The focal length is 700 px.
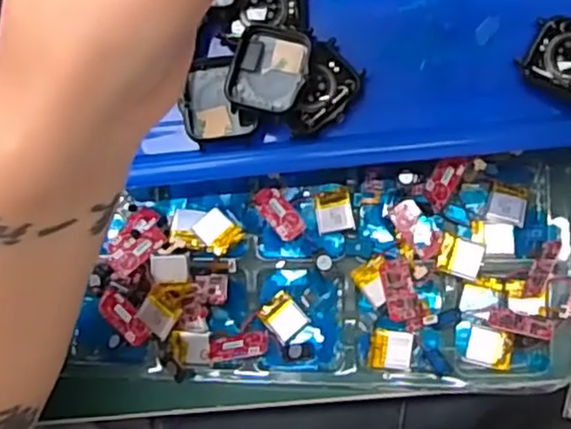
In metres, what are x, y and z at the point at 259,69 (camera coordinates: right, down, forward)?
(-0.012, -0.070, 0.335)

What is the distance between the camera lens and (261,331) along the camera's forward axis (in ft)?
1.12

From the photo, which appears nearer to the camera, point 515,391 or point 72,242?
point 72,242

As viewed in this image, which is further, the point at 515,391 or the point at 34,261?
the point at 515,391

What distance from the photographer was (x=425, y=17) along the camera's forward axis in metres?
0.34

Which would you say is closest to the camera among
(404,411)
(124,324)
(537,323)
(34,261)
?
(34,261)

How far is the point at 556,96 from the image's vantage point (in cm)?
32.7

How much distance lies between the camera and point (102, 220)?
230mm

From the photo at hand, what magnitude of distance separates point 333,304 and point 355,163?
71mm

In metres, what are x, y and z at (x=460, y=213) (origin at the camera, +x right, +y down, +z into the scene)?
(0.087, -0.001, 0.340)

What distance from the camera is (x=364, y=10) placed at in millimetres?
344

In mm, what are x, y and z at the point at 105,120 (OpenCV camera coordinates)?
(-46, -24, 180)

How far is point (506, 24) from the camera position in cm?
33.3

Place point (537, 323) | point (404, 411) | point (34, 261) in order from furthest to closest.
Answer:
1. point (404, 411)
2. point (537, 323)
3. point (34, 261)

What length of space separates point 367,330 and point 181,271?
0.10 meters

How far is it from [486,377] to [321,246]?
10.1cm

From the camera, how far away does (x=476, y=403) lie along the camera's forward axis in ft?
1.72

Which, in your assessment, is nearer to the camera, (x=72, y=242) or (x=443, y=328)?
(x=72, y=242)

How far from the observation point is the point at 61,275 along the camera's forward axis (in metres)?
0.24

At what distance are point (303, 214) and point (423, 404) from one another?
25.6 cm

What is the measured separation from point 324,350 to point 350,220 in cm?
6.6

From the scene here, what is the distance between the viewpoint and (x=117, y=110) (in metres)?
0.18

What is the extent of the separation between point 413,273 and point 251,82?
0.12 meters
